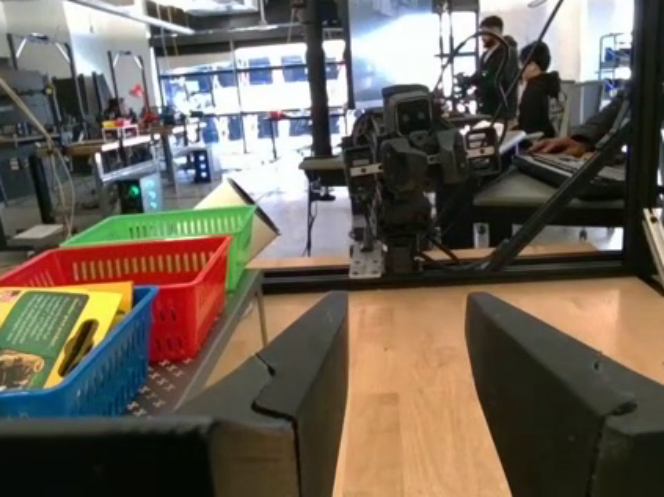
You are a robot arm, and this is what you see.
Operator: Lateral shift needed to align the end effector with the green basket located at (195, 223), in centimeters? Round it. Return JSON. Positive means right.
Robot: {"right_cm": -18}
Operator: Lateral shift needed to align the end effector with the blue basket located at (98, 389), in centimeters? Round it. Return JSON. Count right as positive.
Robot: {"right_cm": -14}
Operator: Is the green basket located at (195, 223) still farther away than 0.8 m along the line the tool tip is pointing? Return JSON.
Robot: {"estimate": false}
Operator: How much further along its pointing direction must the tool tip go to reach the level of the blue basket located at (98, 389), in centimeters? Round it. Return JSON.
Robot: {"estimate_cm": 11}
